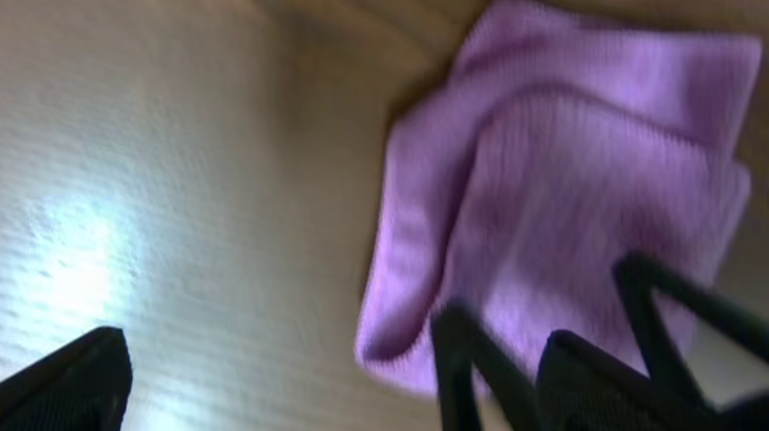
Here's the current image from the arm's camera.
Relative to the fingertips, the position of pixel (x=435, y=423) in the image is lower.
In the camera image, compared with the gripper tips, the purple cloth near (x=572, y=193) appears higher.
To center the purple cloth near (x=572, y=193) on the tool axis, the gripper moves 10.2 centimetres right and 2.5 centimetres down.
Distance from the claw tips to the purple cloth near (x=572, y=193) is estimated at 15.6 centimetres.
